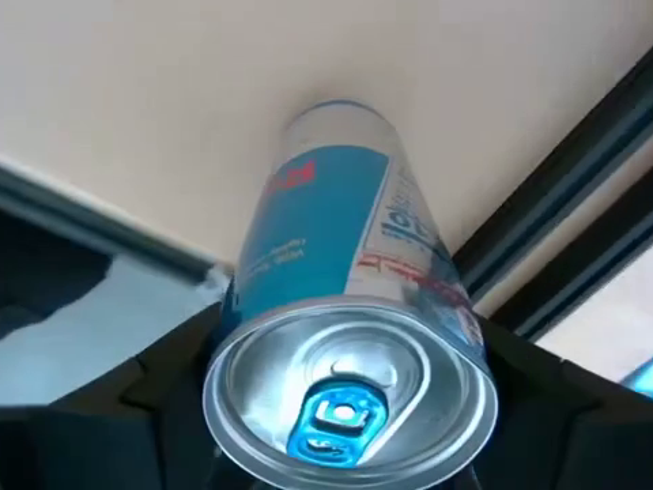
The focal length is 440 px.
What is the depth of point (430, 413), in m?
0.077
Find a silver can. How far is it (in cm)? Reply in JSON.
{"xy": [351, 406], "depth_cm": 7.3}
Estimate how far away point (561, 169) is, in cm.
18.7
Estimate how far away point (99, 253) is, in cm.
21.9
